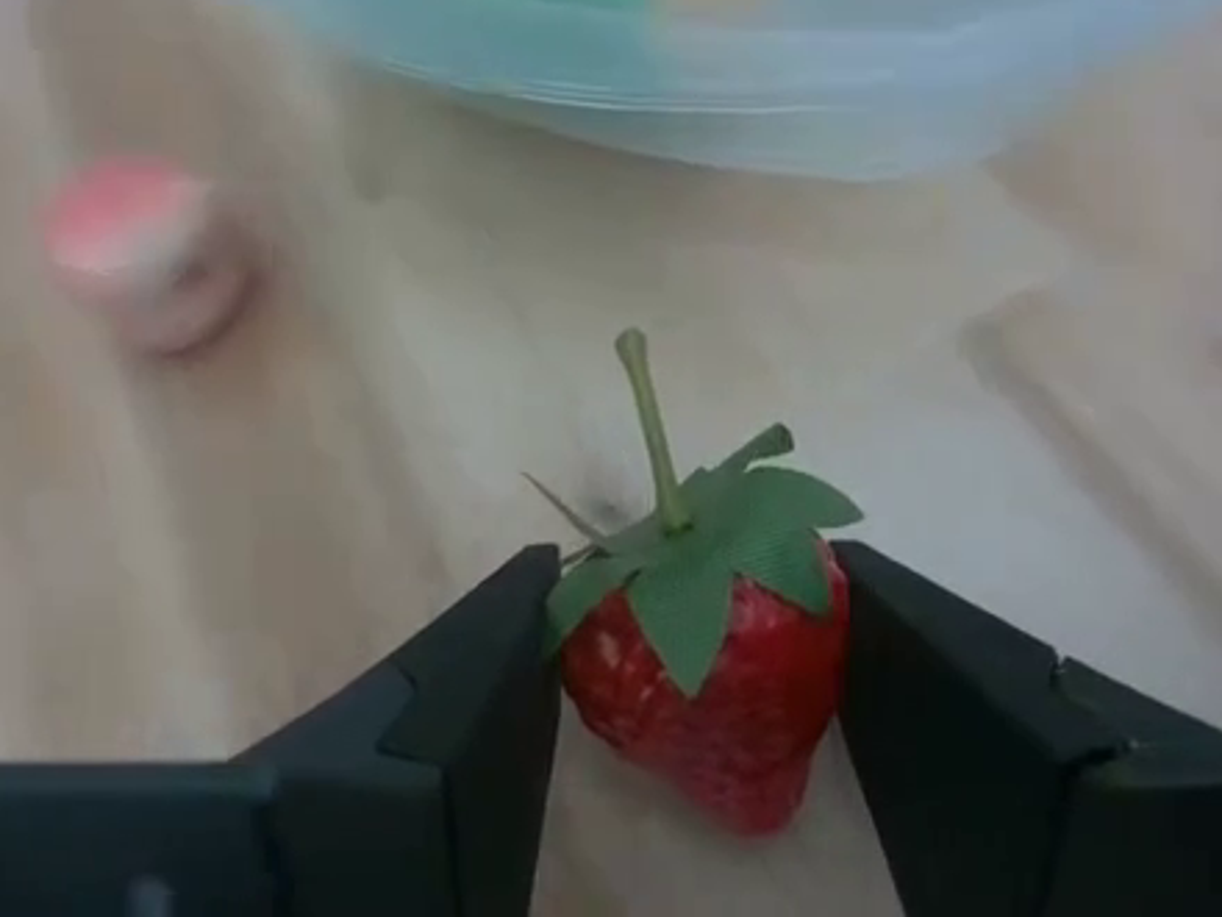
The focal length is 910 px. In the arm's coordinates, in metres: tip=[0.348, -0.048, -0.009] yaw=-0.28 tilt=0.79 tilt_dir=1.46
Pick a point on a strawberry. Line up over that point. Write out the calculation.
Strawberry: at (706, 646)
Spot straight below the gripper: (694, 574)
Error right in the image ~ 0.002 m
Error up in the image ~ -0.011 m
Image right, in the arm's axes = (cos(yaw), sin(yaw)) = (cos(-0.28), sin(-0.28)) = (0.961, -0.276)
Image up, in the arm's axes = (-sin(yaw), cos(yaw)) = (0.276, 0.961)
Move = error right * image right + error up * image up = 0.002 * (0.961, -0.276) + (-0.011) * (0.276, 0.961) = (-0.001, -0.011) m
New position = tip + move = (0.348, -0.048) + (-0.001, -0.011) = (0.347, -0.059) m
Distance to move = sqrt((-0.001)**2 + (-0.011)**2) = 0.011 m
Lined up before the move (within 0.02 m)? 0.011 < 0.02, so yes
